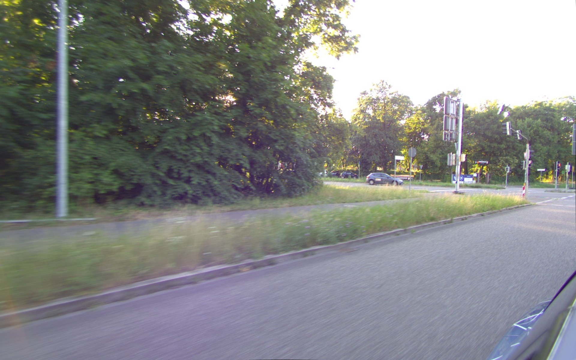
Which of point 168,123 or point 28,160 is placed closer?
point 28,160

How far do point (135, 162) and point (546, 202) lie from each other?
2060 centimetres

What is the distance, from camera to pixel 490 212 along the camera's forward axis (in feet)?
39.8

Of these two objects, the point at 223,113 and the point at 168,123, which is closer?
the point at 168,123

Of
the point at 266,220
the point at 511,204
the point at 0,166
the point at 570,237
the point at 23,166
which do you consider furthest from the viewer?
the point at 511,204

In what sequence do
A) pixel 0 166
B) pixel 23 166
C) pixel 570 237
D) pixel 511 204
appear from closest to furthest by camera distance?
pixel 570 237 < pixel 23 166 < pixel 0 166 < pixel 511 204

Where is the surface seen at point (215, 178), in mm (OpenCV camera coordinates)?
(-2449, 74, 10593)

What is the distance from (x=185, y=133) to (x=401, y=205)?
283 inches

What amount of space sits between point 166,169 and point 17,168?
376 centimetres

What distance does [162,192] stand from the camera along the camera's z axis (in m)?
9.95

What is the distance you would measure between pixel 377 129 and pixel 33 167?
155 feet

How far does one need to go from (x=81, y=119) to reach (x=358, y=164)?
61489mm

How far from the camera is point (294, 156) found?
1408 cm

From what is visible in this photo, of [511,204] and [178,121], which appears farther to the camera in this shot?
[511,204]

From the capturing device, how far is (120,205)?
8.84 m

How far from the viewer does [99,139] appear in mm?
8989

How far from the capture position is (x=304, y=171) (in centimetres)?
1632

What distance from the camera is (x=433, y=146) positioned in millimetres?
55785

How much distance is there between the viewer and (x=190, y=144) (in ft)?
32.8

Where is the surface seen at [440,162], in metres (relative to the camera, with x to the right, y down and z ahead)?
(25.38, -2.26, 48.33)

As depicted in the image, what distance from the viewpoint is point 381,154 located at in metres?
53.3

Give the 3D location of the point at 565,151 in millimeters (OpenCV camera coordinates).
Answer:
(60455, -5234, 64085)

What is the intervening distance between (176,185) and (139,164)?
1.28m
